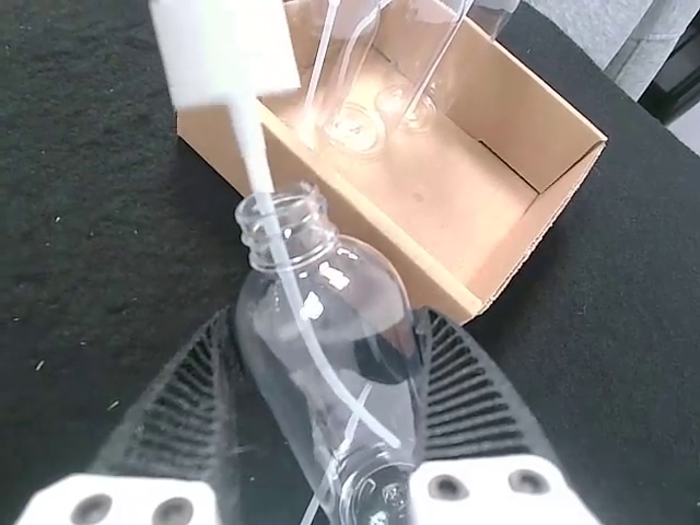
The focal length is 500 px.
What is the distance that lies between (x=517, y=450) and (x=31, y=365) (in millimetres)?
158

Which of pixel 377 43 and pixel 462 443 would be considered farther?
pixel 377 43

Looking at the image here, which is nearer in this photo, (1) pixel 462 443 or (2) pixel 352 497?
(1) pixel 462 443

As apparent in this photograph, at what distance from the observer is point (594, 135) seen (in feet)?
0.841

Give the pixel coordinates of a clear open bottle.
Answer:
(318, 306)

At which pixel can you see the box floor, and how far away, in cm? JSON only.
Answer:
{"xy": [438, 164], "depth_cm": 28.0}

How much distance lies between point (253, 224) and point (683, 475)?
23.9cm

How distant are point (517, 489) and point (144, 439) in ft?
0.209

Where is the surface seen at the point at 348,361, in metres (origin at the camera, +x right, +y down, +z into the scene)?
(0.001, 0.024, 0.113)

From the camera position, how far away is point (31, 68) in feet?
0.747

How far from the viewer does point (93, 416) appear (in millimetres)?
166

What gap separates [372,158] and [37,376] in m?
0.180

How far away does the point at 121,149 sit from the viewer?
22.1cm

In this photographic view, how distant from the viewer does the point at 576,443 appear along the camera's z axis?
0.218 m

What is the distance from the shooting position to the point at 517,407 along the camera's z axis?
94 mm

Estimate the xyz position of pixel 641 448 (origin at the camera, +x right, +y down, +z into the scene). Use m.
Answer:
(0.136, 0.088, 0.227)

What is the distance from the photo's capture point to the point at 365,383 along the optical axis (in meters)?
0.115

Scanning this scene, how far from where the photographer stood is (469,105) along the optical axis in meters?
0.288

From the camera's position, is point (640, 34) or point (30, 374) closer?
point (30, 374)
